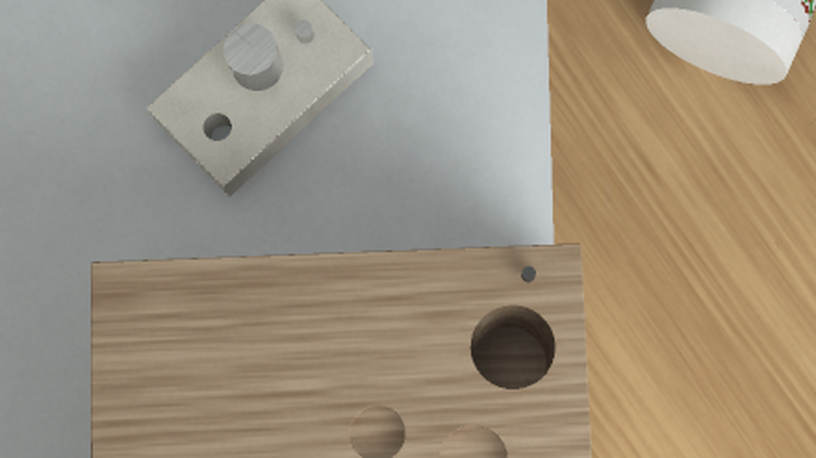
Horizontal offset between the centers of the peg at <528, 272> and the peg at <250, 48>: 14 cm
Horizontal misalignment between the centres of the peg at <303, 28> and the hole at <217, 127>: 5 cm
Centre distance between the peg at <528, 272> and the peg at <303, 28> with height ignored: 13 cm
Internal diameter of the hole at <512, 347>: 3 cm
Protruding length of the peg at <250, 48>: 2 cm
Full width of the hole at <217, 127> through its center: 1 cm
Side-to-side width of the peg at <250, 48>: 2 cm
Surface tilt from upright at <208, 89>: 90 degrees
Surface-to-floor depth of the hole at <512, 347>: 6 cm
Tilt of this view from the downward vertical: 11 degrees
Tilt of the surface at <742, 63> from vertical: 0 degrees
